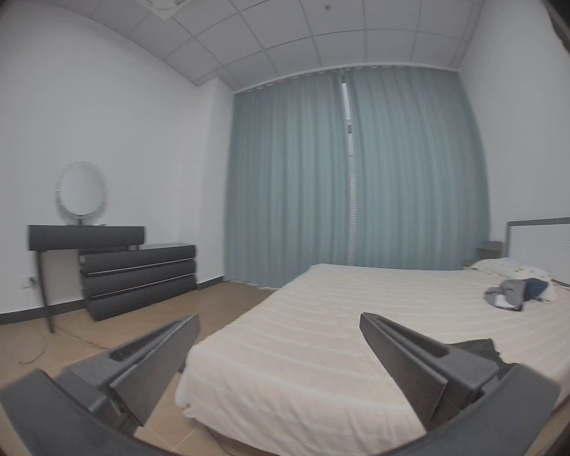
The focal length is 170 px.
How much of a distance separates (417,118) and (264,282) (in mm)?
2689

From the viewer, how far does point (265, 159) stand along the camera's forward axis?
6.970 ft

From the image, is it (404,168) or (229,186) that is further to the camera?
(229,186)

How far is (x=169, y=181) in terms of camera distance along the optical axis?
1801 mm

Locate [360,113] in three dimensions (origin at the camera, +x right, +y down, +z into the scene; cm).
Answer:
(89.4, -133.5, 173.4)

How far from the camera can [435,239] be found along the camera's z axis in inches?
58.29

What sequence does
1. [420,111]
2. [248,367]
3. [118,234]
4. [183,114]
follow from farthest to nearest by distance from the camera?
[183,114], [420,111], [118,234], [248,367]

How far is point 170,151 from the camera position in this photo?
5.788 ft

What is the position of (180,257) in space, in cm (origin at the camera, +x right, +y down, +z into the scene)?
(-114.0, 32.3, 169.3)

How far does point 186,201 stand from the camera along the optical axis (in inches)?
75.58

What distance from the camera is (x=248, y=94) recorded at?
2.267 m

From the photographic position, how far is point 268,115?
213.5 cm

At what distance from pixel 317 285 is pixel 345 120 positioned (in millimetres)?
1863

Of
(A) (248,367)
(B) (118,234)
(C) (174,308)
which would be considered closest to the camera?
(A) (248,367)

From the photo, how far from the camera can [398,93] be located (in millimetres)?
1576

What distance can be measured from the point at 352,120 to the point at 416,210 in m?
1.223

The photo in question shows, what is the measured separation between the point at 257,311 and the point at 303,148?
6.167 ft

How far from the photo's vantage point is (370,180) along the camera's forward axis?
5.654 ft

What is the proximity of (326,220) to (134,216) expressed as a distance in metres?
2.041

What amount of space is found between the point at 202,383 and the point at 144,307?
1.469 meters

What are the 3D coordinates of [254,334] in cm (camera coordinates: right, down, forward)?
(-9.1, 32.4, 47.5)

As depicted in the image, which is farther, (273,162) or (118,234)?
(273,162)
